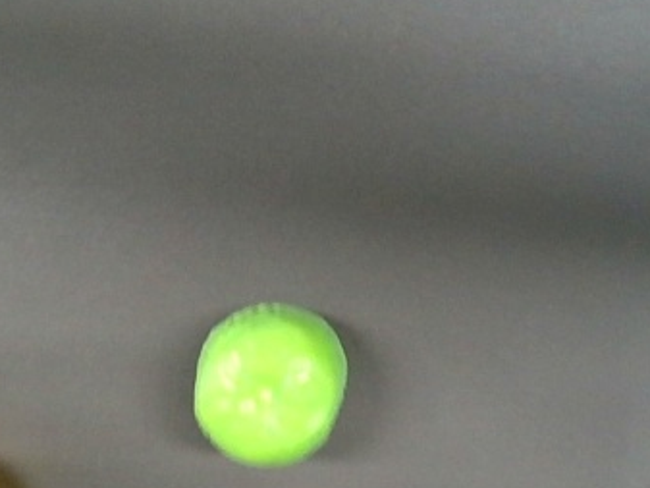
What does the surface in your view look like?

It is a plain grey surface with some soft, darker shadows across it.

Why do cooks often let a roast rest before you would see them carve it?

Resting helps the meat hold on to its juices, so less runs out when it is cut.

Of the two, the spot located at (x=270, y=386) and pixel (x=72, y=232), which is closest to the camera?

The spot located at (x=270, y=386)

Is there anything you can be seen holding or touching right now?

No, I can't see myself holding or touching anything.

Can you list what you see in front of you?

I see one round, bright green object with shiny highlights, and a bit of something brownish at the bottom left corner.

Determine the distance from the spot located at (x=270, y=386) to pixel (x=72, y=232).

~136 mm

